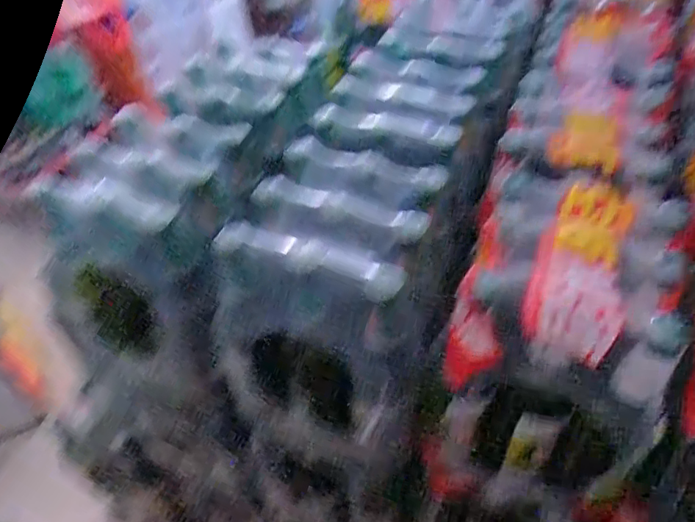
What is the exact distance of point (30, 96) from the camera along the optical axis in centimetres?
154.6

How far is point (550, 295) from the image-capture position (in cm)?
41.4

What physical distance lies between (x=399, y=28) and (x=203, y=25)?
5.754 ft

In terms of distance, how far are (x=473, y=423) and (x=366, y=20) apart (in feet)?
2.629

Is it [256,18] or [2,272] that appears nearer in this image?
[2,272]

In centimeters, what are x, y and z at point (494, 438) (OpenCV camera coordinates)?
(13.8, 16.7, 51.4)

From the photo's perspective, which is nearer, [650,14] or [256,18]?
[650,14]

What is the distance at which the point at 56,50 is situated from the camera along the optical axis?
155.5cm

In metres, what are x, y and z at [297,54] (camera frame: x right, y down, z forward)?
(-0.064, -0.261, 0.693)

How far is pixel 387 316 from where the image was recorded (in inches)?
18.04

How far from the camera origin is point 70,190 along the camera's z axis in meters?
0.523

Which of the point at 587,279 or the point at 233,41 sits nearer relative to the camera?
the point at 587,279

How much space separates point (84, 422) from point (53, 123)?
1.043m

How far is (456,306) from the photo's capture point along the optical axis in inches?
16.85

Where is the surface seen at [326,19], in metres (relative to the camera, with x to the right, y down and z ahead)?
(-0.042, -0.480, 1.088)

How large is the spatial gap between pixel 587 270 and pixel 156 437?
2.233ft

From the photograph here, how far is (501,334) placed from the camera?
0.430 m

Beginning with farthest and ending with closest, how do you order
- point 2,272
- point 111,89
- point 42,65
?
point 111,89
point 42,65
point 2,272

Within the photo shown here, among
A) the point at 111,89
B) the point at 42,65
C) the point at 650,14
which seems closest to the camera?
the point at 650,14

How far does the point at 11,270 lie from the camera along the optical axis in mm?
1275

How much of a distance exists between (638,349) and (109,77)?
5.868 feet

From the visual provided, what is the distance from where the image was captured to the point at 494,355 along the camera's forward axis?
441mm

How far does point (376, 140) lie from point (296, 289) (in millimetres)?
213
